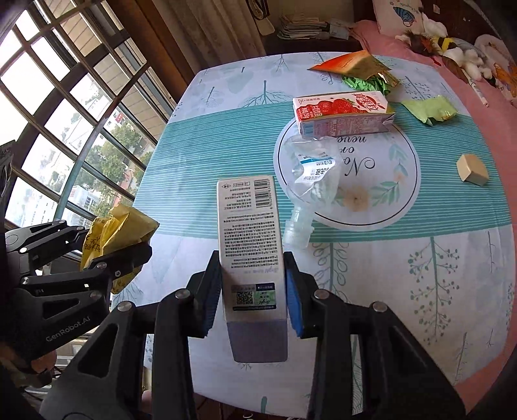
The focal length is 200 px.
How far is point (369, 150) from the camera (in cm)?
21.9
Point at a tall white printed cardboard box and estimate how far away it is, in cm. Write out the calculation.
Location: (250, 239)
Edge pixels: (221, 272), (284, 267)
Span in the image = sqrt((284 - 221)^2 + (272 - 267)^2) = 63 px
Real span ≈ 3.4 cm
Depth = focal length * real span / span in the image = 200 * 3.4 / 63 = 10.8 cm
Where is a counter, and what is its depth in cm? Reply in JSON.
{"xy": [207, 155], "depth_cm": 28.9}
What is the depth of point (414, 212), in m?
0.172
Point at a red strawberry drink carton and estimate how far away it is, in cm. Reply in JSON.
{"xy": [342, 115], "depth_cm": 20.6}
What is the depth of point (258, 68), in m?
0.371
